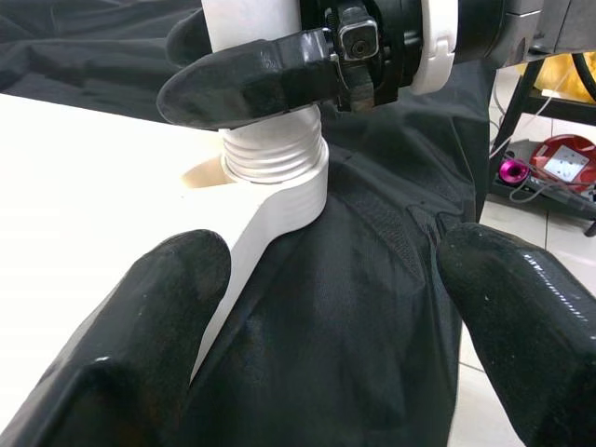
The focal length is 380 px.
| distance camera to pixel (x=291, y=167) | 16 centimetres |
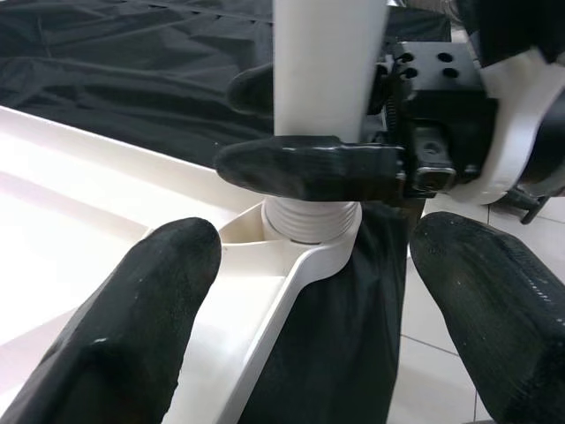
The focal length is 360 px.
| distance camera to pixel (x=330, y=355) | 17 centimetres |
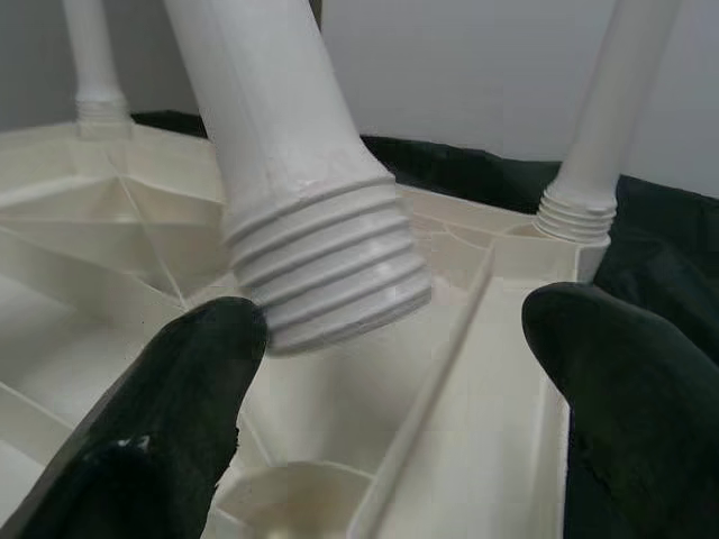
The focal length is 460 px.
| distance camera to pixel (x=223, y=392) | 7 centimetres |
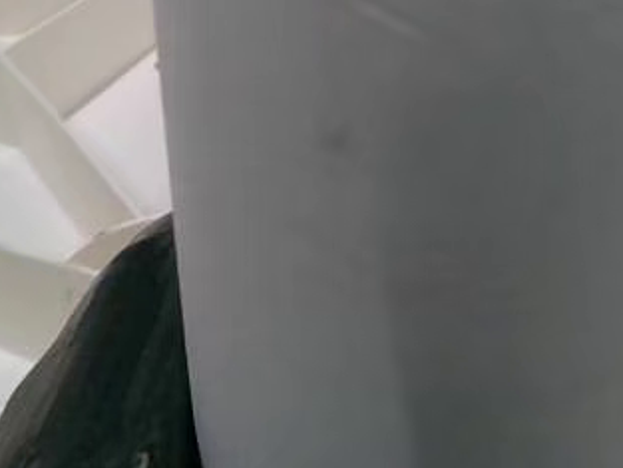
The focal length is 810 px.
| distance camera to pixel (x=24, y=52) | 24 centimetres |
